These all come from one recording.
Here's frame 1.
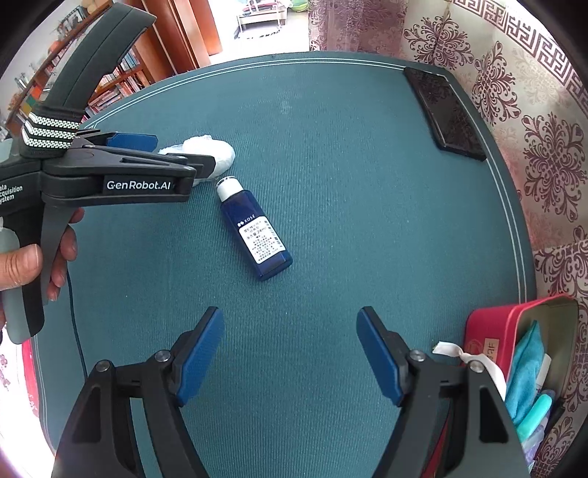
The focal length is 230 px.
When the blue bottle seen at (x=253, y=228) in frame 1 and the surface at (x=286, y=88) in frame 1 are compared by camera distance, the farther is the surface at (x=286, y=88) in frame 1.
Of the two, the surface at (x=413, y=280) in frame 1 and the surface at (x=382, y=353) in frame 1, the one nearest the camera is the surface at (x=382, y=353) in frame 1.
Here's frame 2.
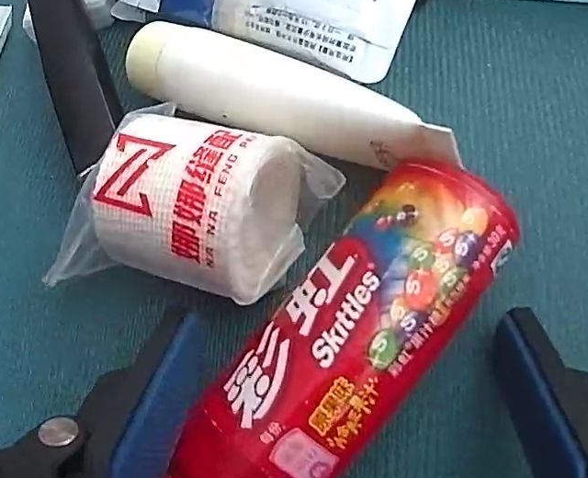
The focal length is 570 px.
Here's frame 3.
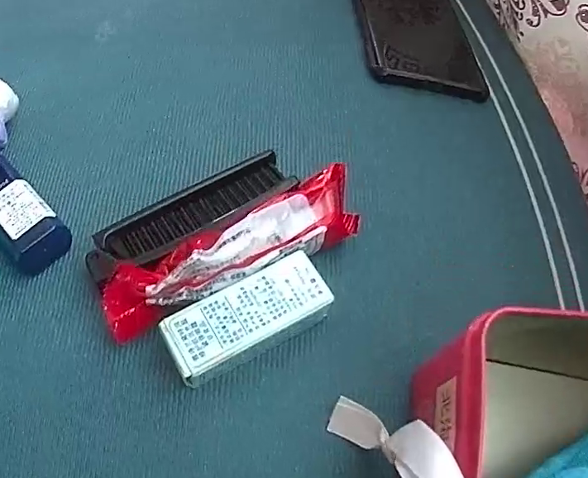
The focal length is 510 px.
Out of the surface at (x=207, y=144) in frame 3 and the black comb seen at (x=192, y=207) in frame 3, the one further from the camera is the surface at (x=207, y=144) in frame 3.
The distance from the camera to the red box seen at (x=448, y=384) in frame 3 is 17 centimeters.
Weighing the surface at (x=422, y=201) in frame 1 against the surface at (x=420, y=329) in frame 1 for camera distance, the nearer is the surface at (x=420, y=329) in frame 1.
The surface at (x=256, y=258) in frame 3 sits 20 centimeters from the camera.
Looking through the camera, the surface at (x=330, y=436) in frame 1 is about 14 centimeters away.
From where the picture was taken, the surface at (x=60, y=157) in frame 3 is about 25 centimeters away.
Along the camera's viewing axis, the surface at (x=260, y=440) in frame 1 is 14 centimeters out.
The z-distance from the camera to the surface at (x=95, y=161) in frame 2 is 17 centimeters.
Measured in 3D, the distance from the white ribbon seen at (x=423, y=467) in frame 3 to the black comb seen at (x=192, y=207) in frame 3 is 14 centimeters.
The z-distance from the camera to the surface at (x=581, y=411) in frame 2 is 8 centimeters.
